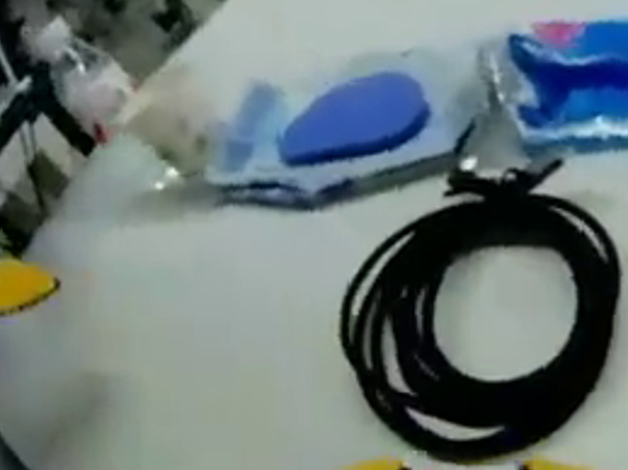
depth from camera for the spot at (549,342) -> 0.170 m
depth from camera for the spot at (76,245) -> 0.504 m
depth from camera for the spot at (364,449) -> 0.187 m
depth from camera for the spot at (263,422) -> 0.223 m
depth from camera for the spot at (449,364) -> 0.179 m
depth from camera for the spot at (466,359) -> 0.186 m
